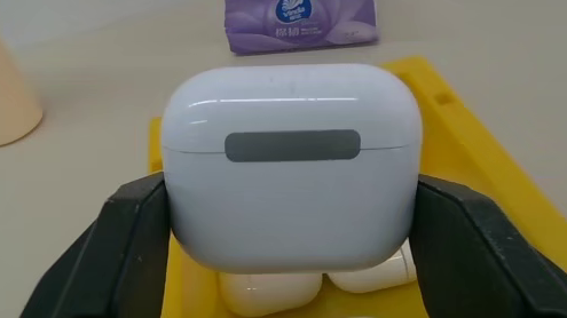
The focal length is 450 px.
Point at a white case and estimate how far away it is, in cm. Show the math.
Position in the image: (291, 161)
Opposite edges: (165, 172), (418, 165)
Apparent size = √((418 - 165)² + (172 - 165)²) = 253 px
Actual size ≈ 4.9 cm
Distance = focal length · actual size / apparent size = 450 · 4.9 / 253 = 8.7 cm
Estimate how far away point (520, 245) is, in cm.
6.6
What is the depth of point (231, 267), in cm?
9.3
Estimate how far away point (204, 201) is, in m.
0.09
